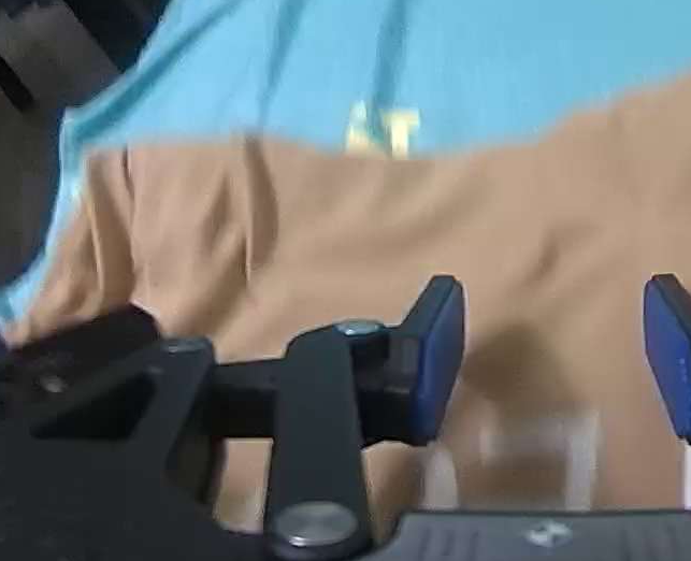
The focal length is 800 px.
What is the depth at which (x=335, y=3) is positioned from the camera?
1.260 ft

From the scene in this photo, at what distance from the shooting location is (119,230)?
267mm

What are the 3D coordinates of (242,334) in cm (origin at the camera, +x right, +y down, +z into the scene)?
(-2.8, 1.5, 21.2)

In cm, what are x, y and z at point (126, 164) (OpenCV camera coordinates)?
(-7.9, -3.7, 27.8)

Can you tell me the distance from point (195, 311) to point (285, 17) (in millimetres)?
222

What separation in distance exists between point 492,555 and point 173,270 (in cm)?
20.1

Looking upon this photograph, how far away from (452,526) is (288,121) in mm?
300

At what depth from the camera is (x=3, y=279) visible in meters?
1.205

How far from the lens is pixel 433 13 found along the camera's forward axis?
1.135 feet

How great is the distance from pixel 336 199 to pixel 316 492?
171 mm

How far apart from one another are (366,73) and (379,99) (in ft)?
0.064

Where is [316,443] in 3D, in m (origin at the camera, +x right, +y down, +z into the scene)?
(-0.003, 0.016, 0.077)

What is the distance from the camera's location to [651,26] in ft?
0.916

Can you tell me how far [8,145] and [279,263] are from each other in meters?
1.373

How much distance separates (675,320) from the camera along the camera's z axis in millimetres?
105

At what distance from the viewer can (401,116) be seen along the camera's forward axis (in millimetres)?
318

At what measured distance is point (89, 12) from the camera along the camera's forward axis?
35.18 inches

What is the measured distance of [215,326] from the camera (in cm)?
21.9
